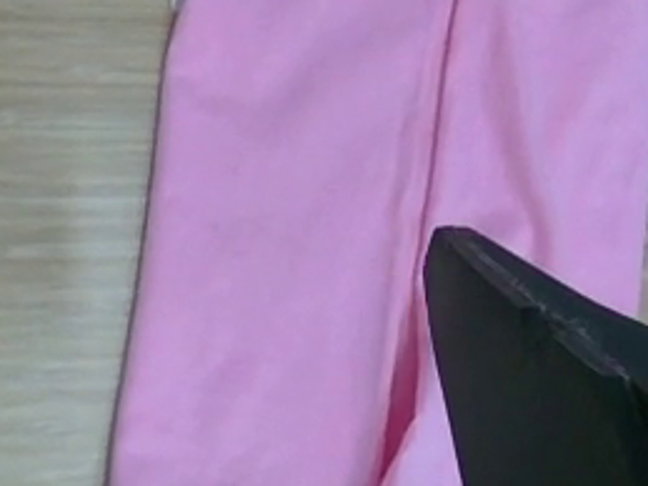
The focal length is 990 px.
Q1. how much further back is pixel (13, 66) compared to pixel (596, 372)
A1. 27.0 cm

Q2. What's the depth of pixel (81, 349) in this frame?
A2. 37.9 cm

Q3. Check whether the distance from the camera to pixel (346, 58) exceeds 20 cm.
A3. yes

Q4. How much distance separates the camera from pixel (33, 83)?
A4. 36.7 cm

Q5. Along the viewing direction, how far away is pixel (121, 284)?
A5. 38.4 cm

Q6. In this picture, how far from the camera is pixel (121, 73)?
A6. 37.9 cm

